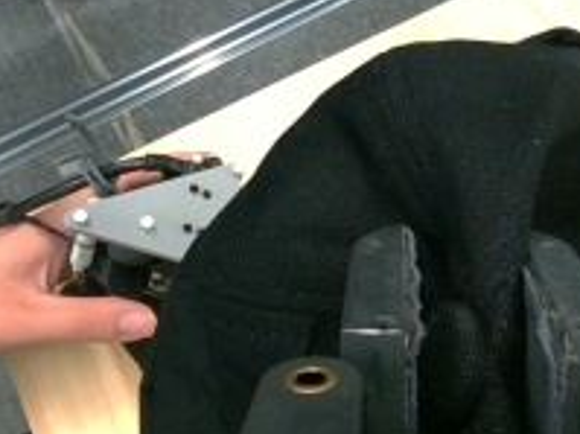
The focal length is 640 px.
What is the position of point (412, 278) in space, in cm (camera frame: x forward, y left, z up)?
(9.2, -1.8, -0.9)

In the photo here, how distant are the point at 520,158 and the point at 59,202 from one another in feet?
0.95

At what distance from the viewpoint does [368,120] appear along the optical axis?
13.5cm

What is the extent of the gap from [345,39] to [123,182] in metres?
1.11

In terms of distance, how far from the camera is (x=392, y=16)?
4.549ft

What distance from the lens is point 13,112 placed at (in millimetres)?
1398

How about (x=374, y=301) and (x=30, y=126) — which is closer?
(x=374, y=301)

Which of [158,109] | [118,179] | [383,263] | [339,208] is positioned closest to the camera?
[383,263]

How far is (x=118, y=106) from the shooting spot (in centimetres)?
136.3

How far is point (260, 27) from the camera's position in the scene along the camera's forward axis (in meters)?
1.41

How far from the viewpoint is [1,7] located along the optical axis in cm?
155.2

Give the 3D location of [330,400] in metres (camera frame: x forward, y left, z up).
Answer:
(0.067, -0.004, -0.020)

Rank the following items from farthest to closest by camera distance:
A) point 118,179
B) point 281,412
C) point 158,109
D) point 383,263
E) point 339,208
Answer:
point 158,109 → point 118,179 → point 339,208 → point 383,263 → point 281,412

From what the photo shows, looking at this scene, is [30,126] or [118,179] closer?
[118,179]

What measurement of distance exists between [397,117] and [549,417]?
73 mm

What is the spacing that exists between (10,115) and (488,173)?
1428 millimetres

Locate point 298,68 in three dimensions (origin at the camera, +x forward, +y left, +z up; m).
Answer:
(1.350, -0.023, 0.310)

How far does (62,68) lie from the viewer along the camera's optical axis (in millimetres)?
1437

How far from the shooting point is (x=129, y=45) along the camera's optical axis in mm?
1441

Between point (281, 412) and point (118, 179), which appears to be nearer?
point (281, 412)

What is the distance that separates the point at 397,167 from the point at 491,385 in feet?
0.17

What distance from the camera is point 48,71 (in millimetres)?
1437

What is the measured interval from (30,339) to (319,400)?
30.6 cm
